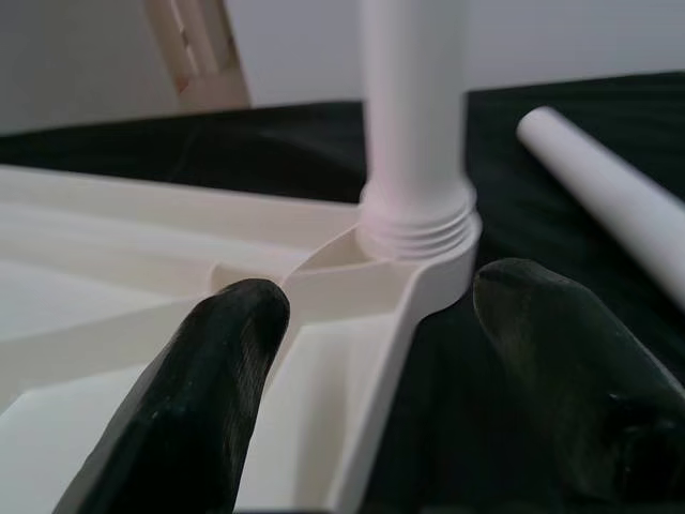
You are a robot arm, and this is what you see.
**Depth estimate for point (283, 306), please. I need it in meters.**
0.099 m from the camera.

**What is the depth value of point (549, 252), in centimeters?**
The camera is 22.8 cm from point (549, 252).

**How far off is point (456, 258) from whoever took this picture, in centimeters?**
That's 19.0 cm.

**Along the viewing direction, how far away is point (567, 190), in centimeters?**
Its depth is about 26.2 cm.

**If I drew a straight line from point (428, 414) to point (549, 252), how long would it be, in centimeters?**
I get 11.9 cm.

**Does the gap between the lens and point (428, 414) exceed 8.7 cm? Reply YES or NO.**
YES

